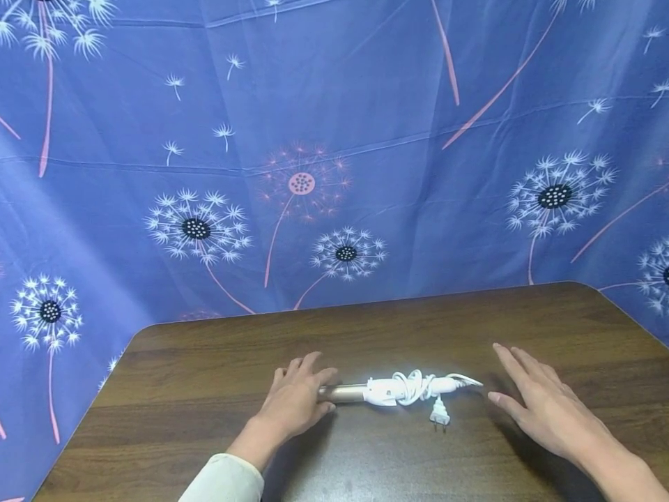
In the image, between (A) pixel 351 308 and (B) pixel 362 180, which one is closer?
(B) pixel 362 180

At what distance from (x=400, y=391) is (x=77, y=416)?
1.811ft

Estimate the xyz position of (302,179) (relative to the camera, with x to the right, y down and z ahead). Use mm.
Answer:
(-50, -124, 505)

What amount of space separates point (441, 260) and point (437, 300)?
0.393 feet

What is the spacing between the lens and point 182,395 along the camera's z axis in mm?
571

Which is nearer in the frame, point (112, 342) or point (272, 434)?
point (272, 434)

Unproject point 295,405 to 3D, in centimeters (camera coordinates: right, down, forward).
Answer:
(-5.1, 22.2, 41.6)

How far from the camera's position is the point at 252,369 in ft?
2.00

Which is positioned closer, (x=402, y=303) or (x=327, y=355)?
(x=327, y=355)

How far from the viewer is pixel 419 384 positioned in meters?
0.51

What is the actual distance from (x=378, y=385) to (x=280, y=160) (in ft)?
1.36

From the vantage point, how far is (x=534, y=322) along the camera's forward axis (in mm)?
644

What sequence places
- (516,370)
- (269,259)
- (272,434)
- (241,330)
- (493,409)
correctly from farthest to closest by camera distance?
(241,330) > (269,259) > (493,409) > (516,370) > (272,434)

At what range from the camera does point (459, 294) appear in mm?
744

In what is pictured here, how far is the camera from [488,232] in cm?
62.9

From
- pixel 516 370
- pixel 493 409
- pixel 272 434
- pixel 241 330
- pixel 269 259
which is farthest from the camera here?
pixel 241 330

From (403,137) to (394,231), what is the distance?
0.19 meters

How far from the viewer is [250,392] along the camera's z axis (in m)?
0.56

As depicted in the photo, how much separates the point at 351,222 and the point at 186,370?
451mm

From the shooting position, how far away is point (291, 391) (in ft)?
1.44

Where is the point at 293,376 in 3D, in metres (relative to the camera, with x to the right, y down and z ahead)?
(-0.060, 0.202, 0.465)

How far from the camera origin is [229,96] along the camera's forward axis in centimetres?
41.7

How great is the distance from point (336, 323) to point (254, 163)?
40.3 centimetres
